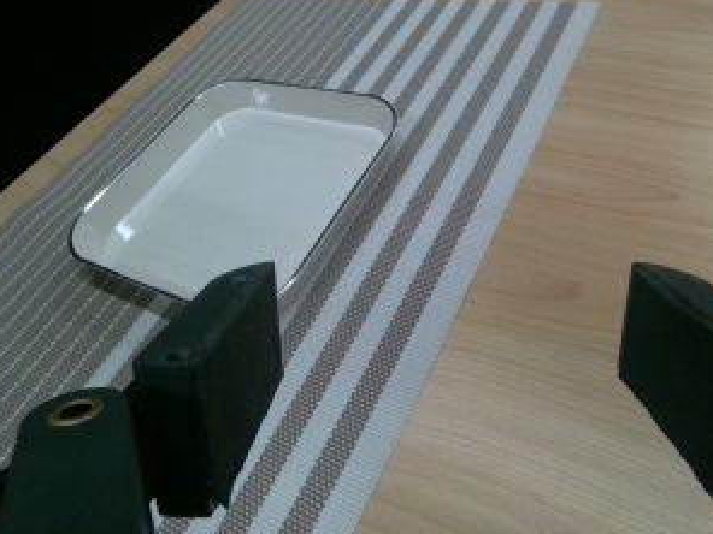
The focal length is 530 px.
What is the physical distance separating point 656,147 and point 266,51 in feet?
0.927

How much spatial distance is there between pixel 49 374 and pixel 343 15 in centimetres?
30.8

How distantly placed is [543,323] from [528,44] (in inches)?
7.79

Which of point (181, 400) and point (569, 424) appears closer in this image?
point (181, 400)

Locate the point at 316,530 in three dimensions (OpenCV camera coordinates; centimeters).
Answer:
(-1.3, 9.2, 18.5)

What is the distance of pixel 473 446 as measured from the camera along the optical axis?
185 mm

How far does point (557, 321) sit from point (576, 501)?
6.8 cm

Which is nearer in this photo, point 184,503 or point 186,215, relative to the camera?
point 184,503

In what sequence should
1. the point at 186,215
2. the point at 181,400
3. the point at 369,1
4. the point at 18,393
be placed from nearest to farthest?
the point at 181,400 → the point at 18,393 → the point at 186,215 → the point at 369,1

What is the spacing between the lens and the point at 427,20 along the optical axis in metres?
0.362

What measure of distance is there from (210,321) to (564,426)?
147mm

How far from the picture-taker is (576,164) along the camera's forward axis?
24.7 cm

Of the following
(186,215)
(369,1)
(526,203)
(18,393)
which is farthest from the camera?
(369,1)

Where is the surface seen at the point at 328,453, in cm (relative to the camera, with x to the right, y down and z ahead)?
(-1.0, 7.1, 20.0)

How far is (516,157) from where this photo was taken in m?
0.262

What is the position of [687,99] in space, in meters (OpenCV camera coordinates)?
(0.170, -0.086, 0.251)

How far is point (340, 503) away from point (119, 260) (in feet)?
0.621

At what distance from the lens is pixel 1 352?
28.6 cm

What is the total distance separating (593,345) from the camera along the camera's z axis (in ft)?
0.632

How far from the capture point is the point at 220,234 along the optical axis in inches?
11.44

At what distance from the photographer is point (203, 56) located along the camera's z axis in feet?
1.370

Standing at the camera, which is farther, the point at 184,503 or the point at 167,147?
the point at 167,147

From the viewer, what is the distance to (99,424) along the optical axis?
6.6cm
